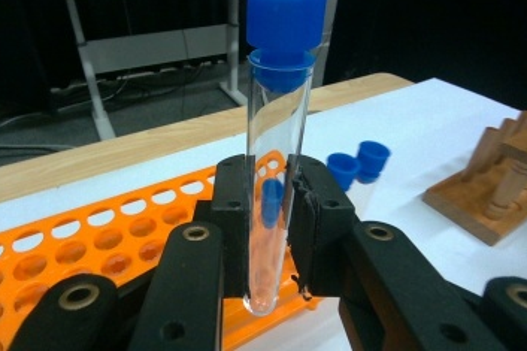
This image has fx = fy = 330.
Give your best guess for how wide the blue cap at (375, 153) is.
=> 0.014 m
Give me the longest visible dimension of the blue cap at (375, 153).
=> 0.022 m
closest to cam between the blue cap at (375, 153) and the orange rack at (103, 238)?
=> The blue cap
